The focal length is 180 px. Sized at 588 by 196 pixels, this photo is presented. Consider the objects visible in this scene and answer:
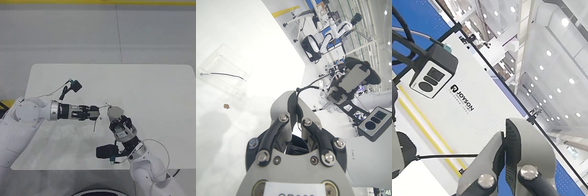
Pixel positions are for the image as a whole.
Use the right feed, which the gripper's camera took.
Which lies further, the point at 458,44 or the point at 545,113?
the point at 545,113

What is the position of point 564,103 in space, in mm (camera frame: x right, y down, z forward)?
(3078, 262, 7329)

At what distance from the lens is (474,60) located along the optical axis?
1.924m

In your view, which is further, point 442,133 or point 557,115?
point 557,115

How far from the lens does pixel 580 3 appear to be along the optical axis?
164.45 inches

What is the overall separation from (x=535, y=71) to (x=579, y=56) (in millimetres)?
2444

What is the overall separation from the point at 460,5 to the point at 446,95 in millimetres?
5344

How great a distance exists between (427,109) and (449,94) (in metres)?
0.273

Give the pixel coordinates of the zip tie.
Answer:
(446, 156)

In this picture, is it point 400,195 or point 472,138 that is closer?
point 400,195

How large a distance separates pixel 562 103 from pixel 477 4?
15.900ft

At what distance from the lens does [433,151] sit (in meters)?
1.887

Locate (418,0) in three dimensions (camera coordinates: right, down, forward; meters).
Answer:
(-0.637, -0.861, 1.795)

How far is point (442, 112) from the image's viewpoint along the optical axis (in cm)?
195.1

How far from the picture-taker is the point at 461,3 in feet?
20.827

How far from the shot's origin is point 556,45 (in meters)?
5.627

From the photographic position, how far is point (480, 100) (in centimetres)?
193.2

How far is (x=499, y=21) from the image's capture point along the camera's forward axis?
21.047ft
